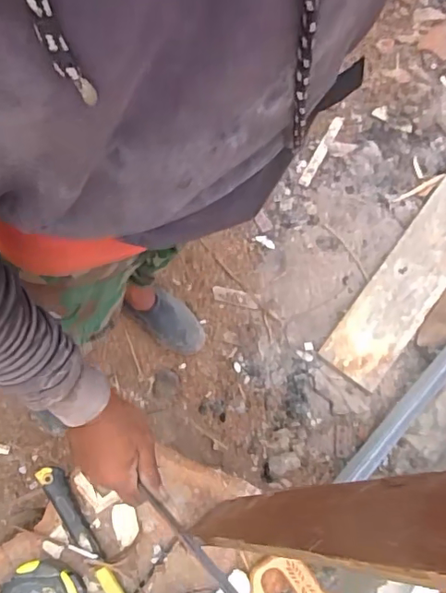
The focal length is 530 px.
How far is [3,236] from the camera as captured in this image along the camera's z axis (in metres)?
0.543

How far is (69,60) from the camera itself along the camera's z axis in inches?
8.35

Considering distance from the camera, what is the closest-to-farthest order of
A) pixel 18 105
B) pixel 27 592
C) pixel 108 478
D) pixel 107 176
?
pixel 18 105, pixel 107 176, pixel 108 478, pixel 27 592

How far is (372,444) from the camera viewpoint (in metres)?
1.261

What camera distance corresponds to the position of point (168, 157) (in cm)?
33.6

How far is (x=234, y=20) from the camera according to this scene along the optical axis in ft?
0.843

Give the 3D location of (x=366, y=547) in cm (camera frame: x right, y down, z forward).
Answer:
(7.7, 13.8, 29.1)

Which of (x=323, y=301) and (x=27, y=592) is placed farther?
(x=323, y=301)

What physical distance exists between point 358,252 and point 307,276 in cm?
14.8

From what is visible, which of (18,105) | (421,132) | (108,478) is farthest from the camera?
(421,132)

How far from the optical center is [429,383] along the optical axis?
51.22 inches

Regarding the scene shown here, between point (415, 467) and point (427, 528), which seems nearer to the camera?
point (427, 528)

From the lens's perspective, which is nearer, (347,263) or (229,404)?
(229,404)

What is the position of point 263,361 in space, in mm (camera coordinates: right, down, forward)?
(96, 168, 1353)

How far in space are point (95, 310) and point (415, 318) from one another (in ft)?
3.133

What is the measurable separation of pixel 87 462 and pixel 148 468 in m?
0.066

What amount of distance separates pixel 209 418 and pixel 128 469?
75.4 cm

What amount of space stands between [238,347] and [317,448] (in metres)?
0.311

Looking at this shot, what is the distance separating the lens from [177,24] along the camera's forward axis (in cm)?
24.7

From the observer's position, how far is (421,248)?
57.90 inches

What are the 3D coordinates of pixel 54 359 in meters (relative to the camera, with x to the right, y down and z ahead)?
(-0.165, 0.062, 0.499)

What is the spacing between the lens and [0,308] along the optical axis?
447 mm

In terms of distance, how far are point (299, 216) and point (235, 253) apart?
7.94 inches
